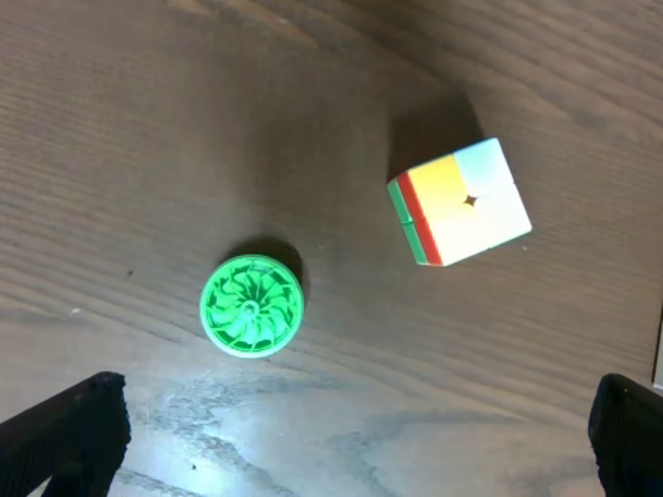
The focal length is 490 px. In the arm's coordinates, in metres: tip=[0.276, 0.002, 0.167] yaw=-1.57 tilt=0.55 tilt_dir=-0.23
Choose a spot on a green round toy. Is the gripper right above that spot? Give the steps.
Green round toy: pixel (250, 303)
Where the gripper would land: (304, 313)
Error right in the picture ≈ -0.028 m
Error up in the picture ≈ 0.008 m
Picture right, in the arm's axes = (cos(yaw), sin(yaw)) = (cos(-1.57), sin(-1.57)) = (0.001, -1.000)
Picture up, in the arm's axes = (-sin(yaw), cos(yaw)) = (1.000, 0.001)
Move = error right · picture right + error up · picture up = -0.028 · (0.001, -1.000) + 0.008 · (1.000, 0.001) = (0.008, 0.028) m
Goal = tip + move = (0.276, 0.002) + (0.008, 0.028) = (0.284, 0.030) m
Distance to move = √(0.008² + 0.028²) = 0.029 m
Lined up (within 0.02 m)? 0.029 ≥ 0.02, so no
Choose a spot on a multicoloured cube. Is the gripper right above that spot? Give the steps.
Multicoloured cube: pixel (457, 199)
Where the gripper would land: (304, 313)
Error right in the picture ≈ 0.068 m
Error up in the picture ≈ 0.059 m
Picture right, in the arm's axes = (cos(yaw), sin(yaw)) = (cos(-1.57), sin(-1.57)) = (0.001, -1.000)
Picture up, in the arm's axes = (-sin(yaw), cos(yaw)) = (1.000, 0.001)
Move = error right · picture right + error up · picture up = 0.068 · (0.001, -1.000) + 0.059 · (1.000, 0.001) = (0.059, -0.068) m
Goal = tip + move = (0.276, 0.002) + (0.059, -0.068) = (0.335, -0.066) m
Distance to move = √(0.059² + (-0.068)²) = 0.090 m
Lined up (within 0.02 m)? 0.090 ≥ 0.02, so no
